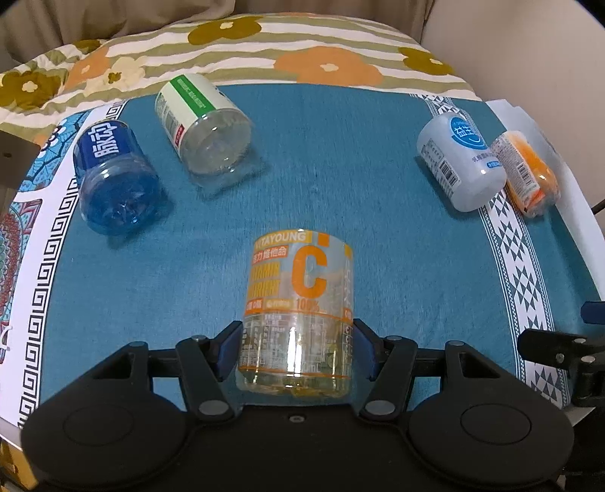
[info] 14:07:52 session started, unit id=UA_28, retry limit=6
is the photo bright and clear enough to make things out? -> yes, the lighting is soft and fairly even, and the objects are easy to make out.
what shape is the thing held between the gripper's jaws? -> it's roughly a cylinder, like a bottle.
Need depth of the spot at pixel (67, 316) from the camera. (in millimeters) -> 167 millimetres.
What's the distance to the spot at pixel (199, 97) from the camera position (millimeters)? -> 181 millimetres.
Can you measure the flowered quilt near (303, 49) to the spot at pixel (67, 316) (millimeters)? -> 866 millimetres.
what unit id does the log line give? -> the unit id is UA_28.
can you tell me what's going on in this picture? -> a black gripper is holding a clear bottle with an orange and yellow label above a blue patterned cloth, with several other bottles lying around and a flowered fabric behind.
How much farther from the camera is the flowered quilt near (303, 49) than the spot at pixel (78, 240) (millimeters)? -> 473 millimetres.
